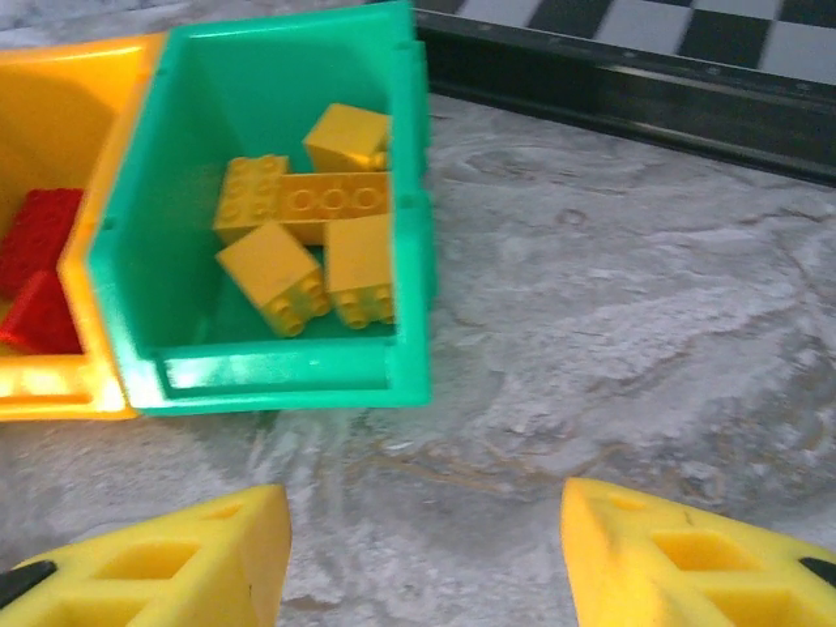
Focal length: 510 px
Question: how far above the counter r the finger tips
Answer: 12cm.

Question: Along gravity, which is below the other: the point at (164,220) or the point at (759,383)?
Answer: The point at (759,383).

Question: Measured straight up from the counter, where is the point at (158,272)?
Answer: 6cm.

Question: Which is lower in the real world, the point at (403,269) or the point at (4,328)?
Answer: The point at (4,328).

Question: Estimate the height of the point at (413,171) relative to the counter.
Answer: 8cm.

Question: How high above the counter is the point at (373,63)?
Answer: 6cm.

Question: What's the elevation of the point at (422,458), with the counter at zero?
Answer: 0cm.

